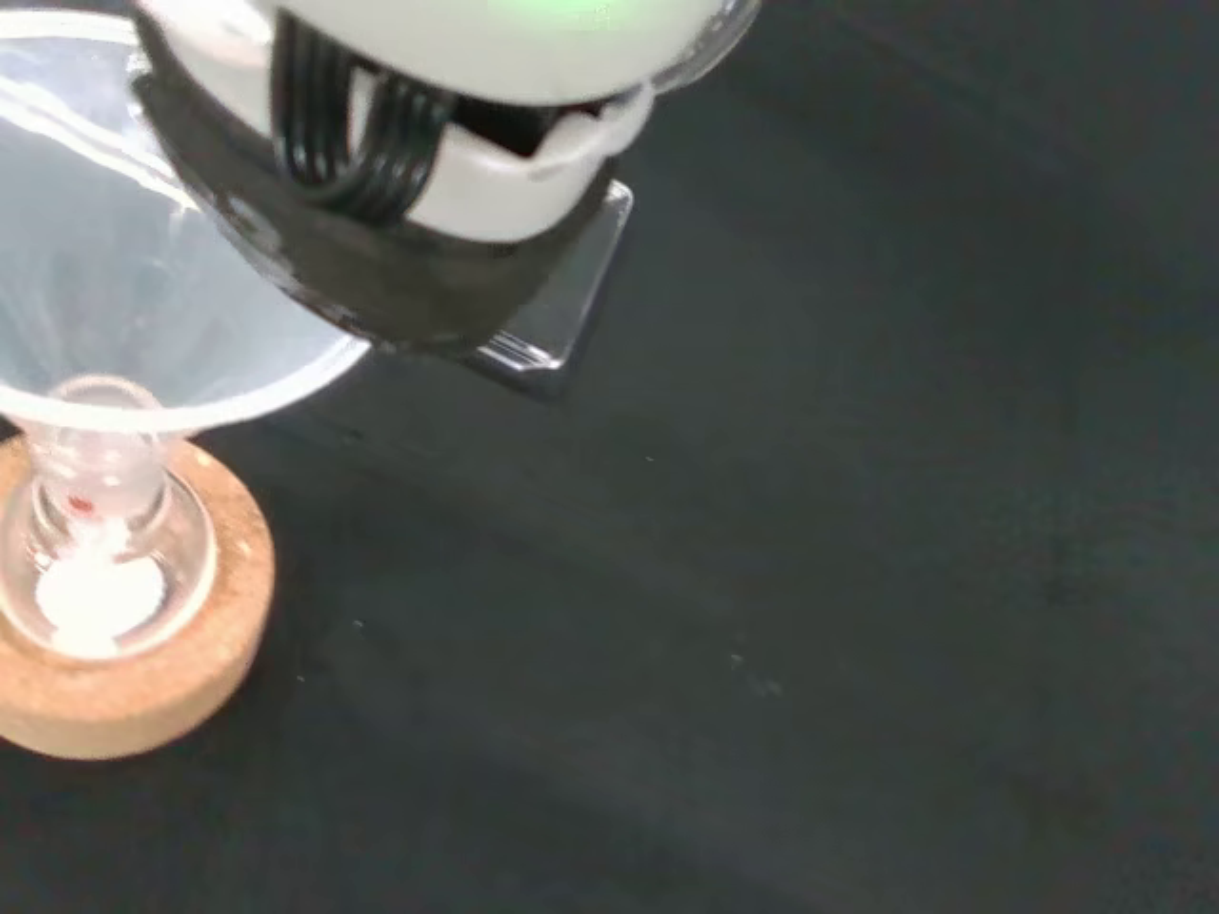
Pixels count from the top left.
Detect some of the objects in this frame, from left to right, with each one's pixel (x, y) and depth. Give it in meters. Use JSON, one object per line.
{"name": "round cork stand", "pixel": [50, 705], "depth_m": 0.270}
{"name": "clear plastic funnel", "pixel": [130, 326], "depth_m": 0.229}

